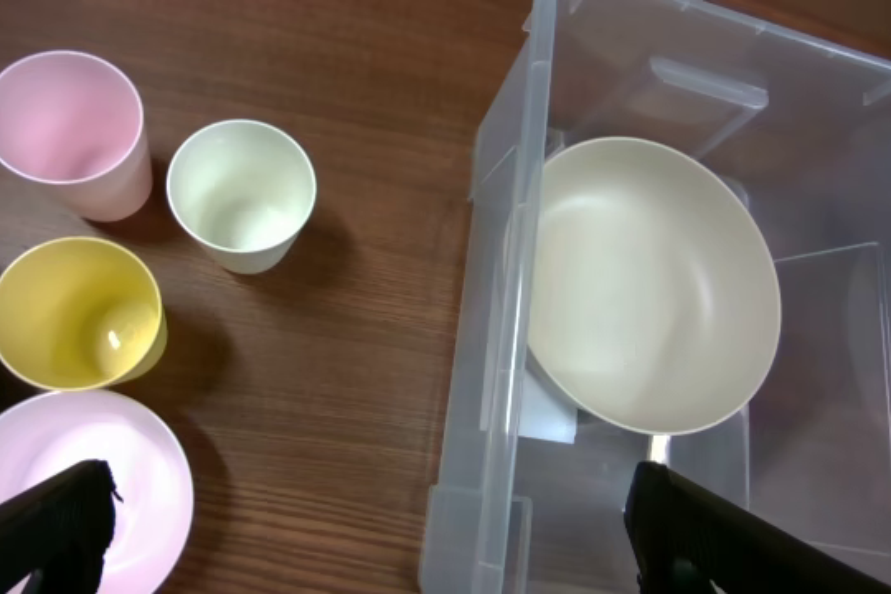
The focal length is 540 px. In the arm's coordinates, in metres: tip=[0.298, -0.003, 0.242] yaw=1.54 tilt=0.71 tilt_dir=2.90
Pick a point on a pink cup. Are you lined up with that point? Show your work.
Pink cup: pixel (63, 122)
Spot straight below the gripper: (297, 445)
Error right in the image ≈ -0.153 m
Error up in the image ≈ 0.188 m
Image right, in the arm's axes = (cos(yaw), sin(yaw)) = (cos(1.54), sin(1.54)) = (0.031, 1.000)
Image up, in the arm's axes = (-sin(yaw), cos(yaw)) = (-1.000, 0.031)
Move = error right · image right + error up · image up = -0.153 · (0.031, 1.000) + 0.188 · (-1.000, 0.031) = (-0.193, -0.147) m
Target = tip + move = (0.298, -0.003) + (-0.193, -0.147) = (0.105, -0.150) m
Distance to move = √((-0.193)² + (-0.147)²) = 0.243 m
Lined up (within 0.02 m)? 0.243 ≥ 0.02, so no
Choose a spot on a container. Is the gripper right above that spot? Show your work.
Container: pixel (678, 73)
Spot straight below the gripper: (297, 445)
Error right in the image ≈ 0.228 m
Error up in the image ≈ 0.236 m
Image right, in the arm's axes = (cos(yaw), sin(yaw)) = (cos(1.54), sin(1.54)) = (0.031, 1.000)
Image up, in the arm's axes = (-sin(yaw), cos(yaw)) = (-1.000, 0.031)
Move = error right · image right + error up · image up = 0.228 · (0.031, 1.000) + 0.236 · (-1.000, 0.031) = (-0.229, 0.235) m
Target = tip + move = (0.298, -0.003) + (-0.229, 0.235) = (0.069, 0.232) m
Distance to move = √((-0.229)² + 0.235²) = 0.328 m
Lined up (within 0.02 m)? 0.328 ≥ 0.02, so no
